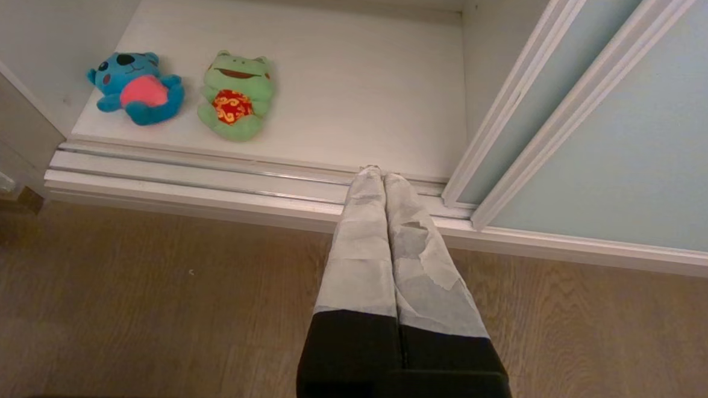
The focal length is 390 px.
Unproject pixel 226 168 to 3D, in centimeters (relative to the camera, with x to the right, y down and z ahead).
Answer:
(-23.4, -5.4, 70.4)

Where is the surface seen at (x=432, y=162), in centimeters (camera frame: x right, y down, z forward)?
(14.7, -6.7, 73.6)

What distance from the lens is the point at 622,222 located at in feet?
2.029

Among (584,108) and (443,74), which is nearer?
(584,108)

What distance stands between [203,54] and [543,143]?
2.220 ft

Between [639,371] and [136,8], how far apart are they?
1224 millimetres

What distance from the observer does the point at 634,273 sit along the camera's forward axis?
75.3cm

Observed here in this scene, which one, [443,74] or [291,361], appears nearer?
[291,361]

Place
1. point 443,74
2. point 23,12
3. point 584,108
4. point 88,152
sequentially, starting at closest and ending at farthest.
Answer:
point 584,108
point 23,12
point 88,152
point 443,74

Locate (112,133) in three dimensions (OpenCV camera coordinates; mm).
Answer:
(-449, -122, 710)

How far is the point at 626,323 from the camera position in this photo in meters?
0.707

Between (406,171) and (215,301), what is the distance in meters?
0.404

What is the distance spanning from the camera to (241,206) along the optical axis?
68.8cm

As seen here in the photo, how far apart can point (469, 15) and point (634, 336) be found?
0.712 m

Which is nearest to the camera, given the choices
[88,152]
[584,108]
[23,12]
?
[584,108]

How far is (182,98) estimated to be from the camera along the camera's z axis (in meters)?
0.711

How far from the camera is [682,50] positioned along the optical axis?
1.118 feet

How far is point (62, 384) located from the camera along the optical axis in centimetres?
58.7

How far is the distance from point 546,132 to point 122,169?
68.3 cm

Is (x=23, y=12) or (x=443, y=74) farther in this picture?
(x=443, y=74)

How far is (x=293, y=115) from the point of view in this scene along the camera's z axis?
755 millimetres

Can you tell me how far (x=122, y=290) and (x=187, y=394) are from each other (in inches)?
8.46

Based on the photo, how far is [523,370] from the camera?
656 mm
